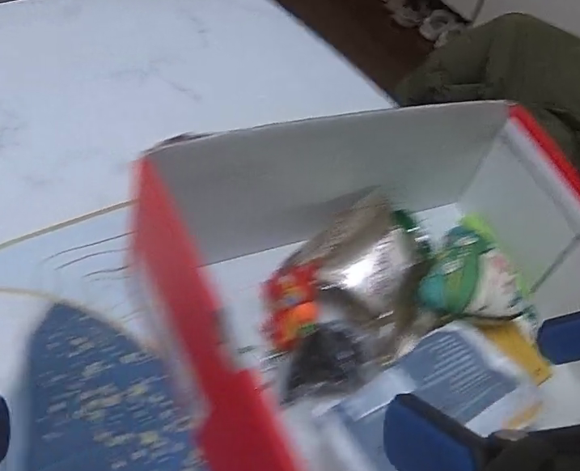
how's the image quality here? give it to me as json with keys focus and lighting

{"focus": "blurry", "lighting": "fairly bright"}

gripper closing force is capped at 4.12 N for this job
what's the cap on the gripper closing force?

4.12 N

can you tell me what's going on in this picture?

an open red box with a white inside sits on a white marbled surface, holding a few shiny and colorful wrapped packets.

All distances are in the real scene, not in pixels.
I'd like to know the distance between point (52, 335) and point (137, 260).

0.066 m

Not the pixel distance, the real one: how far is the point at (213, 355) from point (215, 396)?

0.021 m

